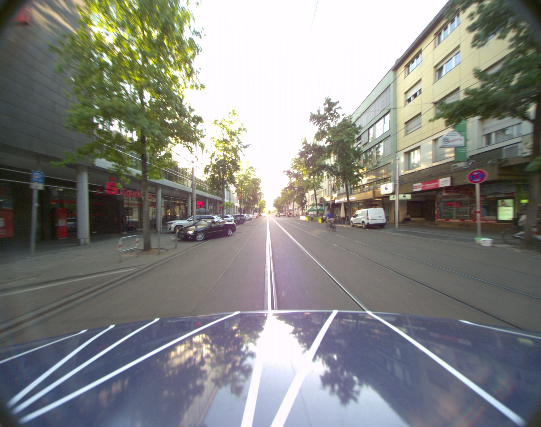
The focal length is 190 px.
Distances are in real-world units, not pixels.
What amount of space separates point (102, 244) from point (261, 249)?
9095mm

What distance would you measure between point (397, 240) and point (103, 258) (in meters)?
14.2

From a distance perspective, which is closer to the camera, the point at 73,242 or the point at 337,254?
the point at 337,254

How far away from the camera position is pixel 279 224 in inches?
1045

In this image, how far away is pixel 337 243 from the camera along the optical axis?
10.2 meters

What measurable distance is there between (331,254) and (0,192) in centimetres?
1499

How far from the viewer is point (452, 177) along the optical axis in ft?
38.9

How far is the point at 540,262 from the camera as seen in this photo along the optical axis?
19.4 ft

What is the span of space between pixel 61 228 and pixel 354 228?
22.6 metres

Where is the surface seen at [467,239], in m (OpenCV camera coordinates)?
(10.63, 1.27, 10.30)

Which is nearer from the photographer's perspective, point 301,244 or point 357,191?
point 301,244

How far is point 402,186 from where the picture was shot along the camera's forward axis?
16.2m

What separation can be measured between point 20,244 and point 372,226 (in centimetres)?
2216

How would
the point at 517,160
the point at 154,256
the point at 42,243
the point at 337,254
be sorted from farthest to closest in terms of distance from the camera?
the point at 42,243
the point at 517,160
the point at 154,256
the point at 337,254

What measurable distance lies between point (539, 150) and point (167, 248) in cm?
1579

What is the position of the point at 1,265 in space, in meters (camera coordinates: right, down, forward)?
(-9.08, 1.67, 6.40)

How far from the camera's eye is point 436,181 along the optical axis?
42.0ft

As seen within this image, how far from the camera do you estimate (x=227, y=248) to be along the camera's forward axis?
9.50 metres

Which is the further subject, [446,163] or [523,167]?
[446,163]

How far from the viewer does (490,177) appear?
9768 mm

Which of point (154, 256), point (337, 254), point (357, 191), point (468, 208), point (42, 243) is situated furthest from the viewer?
point (357, 191)

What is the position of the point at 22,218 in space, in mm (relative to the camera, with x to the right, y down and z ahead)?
(-12318, 157, 9411)

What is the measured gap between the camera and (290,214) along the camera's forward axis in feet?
257
